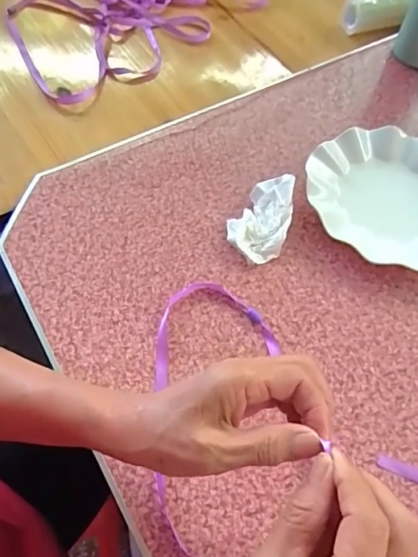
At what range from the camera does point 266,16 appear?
72.0cm

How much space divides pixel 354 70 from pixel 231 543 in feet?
1.866

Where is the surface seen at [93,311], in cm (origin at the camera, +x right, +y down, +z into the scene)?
(-10.8, 3.1, 43.8)

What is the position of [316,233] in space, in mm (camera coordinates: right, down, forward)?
(113, -48, 494)

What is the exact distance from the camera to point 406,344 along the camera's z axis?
439 mm

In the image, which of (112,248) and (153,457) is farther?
(112,248)

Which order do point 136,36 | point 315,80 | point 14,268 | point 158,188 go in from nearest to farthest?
1. point 14,268
2. point 158,188
3. point 315,80
4. point 136,36

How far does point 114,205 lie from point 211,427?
11.58 inches

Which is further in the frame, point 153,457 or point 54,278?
point 54,278

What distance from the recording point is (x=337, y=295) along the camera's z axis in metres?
0.459

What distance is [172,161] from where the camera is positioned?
1.732ft

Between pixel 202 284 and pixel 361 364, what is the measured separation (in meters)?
0.164

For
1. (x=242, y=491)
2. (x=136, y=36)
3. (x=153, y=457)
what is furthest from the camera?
(x=136, y=36)

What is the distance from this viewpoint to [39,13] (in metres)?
0.700

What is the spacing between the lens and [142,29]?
0.666 m

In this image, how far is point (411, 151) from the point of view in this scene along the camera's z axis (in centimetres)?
53.0

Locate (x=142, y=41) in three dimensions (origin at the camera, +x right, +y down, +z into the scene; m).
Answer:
(-0.095, -0.341, 0.663)

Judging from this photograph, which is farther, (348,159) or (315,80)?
(315,80)

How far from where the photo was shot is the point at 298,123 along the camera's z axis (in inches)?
22.31

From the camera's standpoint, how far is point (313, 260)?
47.8 cm

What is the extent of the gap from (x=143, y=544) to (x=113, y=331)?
172 millimetres

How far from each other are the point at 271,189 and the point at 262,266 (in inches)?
3.34

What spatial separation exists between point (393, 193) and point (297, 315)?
0.625ft
